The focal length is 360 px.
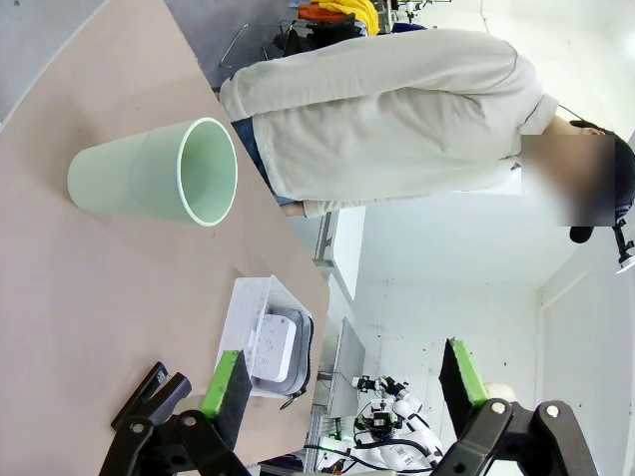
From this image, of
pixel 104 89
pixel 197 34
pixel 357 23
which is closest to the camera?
pixel 104 89

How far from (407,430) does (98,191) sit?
3.843 feet

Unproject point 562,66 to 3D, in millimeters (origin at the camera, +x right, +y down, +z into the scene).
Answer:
(2568, -1859, 2896)

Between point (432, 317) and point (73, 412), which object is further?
point (432, 317)

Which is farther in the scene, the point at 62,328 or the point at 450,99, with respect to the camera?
the point at 450,99

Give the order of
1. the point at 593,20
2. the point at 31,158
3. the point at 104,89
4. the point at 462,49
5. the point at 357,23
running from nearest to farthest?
the point at 31,158
the point at 104,89
the point at 462,49
the point at 357,23
the point at 593,20

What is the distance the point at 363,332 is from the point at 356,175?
3333mm

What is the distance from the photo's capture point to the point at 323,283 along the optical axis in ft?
4.12

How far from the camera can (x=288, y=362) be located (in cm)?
72.4

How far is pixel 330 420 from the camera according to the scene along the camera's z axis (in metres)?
2.21

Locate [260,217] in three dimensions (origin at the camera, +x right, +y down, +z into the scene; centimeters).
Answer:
(-12.0, -4.4, 74.5)

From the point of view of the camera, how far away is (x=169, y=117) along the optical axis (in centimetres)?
44.4

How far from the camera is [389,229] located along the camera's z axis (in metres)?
3.39

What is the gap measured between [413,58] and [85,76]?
21.95 inches

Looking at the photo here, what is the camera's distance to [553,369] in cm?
279.7

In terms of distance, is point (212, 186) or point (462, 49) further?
point (462, 49)

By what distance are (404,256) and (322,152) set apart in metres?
3.05

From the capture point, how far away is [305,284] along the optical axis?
1.06 m

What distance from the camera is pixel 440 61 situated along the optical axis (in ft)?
2.00

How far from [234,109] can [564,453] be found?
2.506 feet

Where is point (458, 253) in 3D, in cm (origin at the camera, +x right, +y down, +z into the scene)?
(138.8, 14.8, 335.8)

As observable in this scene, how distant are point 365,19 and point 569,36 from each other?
2.81 meters

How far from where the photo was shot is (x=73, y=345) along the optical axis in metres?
0.31
